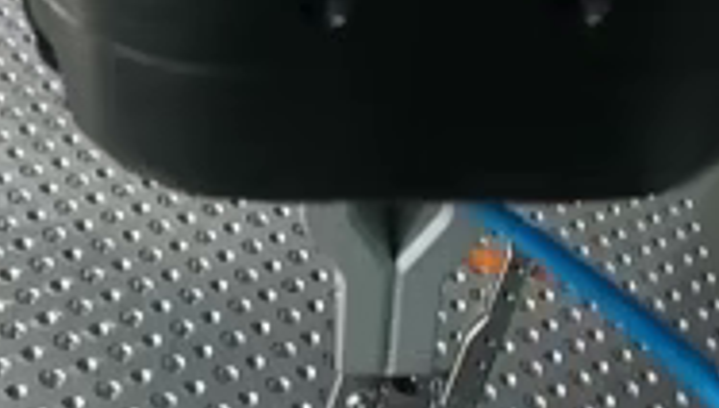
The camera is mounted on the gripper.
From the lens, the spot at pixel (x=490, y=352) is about 0.25 m away.
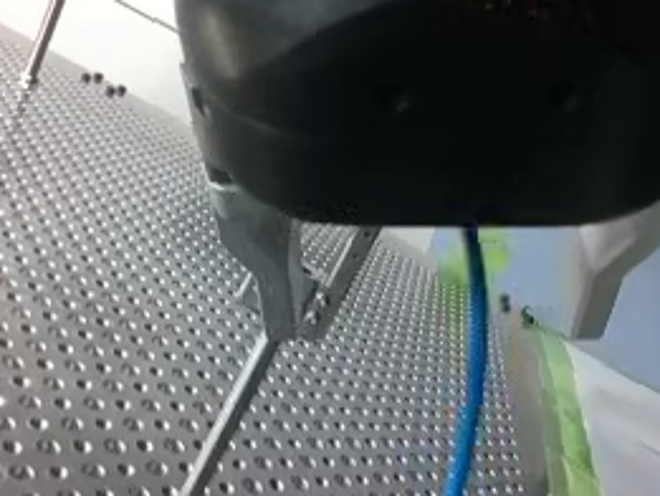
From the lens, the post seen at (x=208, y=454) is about 0.28 m away.
